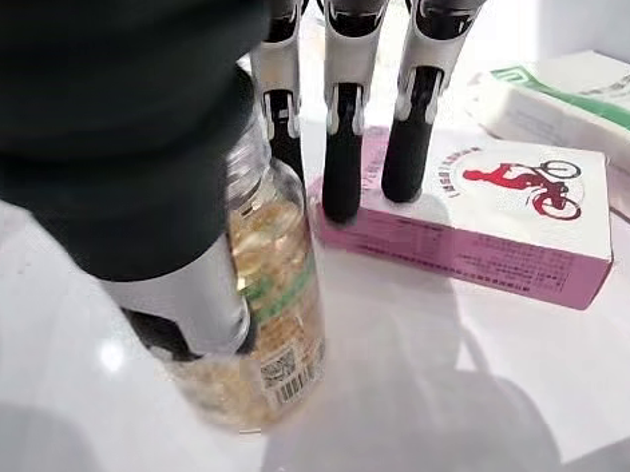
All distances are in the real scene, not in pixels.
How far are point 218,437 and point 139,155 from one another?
103 millimetres

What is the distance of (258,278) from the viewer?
100 millimetres

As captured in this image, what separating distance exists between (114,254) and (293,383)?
0.083 meters

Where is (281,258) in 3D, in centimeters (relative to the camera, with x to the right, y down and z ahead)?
(-0.9, 0.6, 10.3)

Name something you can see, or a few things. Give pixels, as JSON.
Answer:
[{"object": "clear pill bottle", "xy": [264, 310]}]

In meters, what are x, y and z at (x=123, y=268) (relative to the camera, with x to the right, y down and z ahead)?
(-0.027, 0.005, 0.058)

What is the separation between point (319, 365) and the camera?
0.132 meters

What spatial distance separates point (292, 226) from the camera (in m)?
0.105

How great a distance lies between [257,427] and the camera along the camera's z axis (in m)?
0.123

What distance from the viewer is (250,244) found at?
0.098 m

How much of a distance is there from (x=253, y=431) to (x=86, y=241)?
9.1cm

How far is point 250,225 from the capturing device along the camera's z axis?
99 millimetres

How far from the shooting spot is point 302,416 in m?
0.125

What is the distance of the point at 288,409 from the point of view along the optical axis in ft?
0.409
